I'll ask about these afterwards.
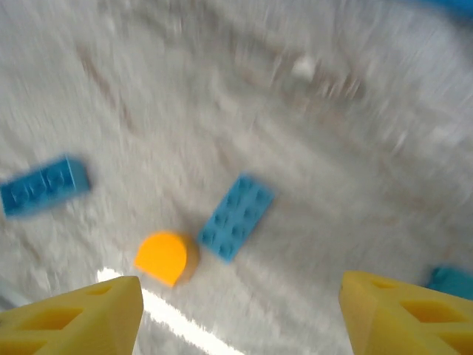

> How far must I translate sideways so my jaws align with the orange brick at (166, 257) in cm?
4.7 cm to the left, approximately.
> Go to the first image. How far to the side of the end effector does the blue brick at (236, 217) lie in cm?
0.1 cm to the left, more or less.
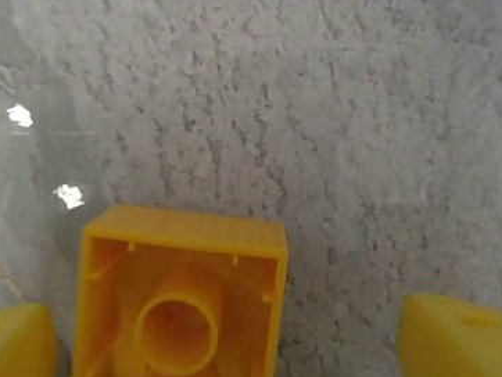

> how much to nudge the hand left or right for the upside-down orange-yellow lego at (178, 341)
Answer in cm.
Close to 0.8 cm to the left.
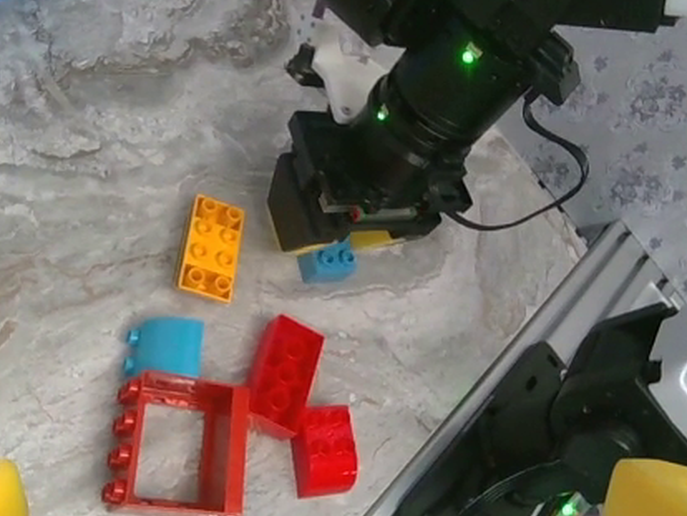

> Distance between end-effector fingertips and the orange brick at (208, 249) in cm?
The orange brick at (208, 249) is 29.2 cm away.
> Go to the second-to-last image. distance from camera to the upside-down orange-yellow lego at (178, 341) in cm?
8.7 cm, roughly.
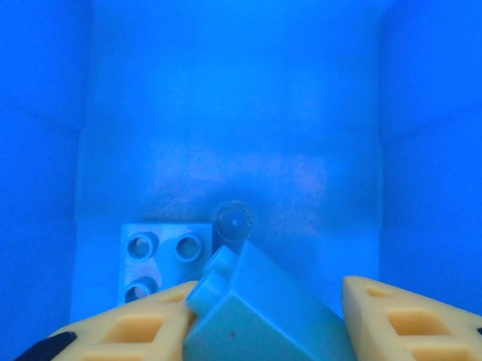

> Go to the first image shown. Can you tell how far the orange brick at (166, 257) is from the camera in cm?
Roughly 19.0 cm from the viewpoint.
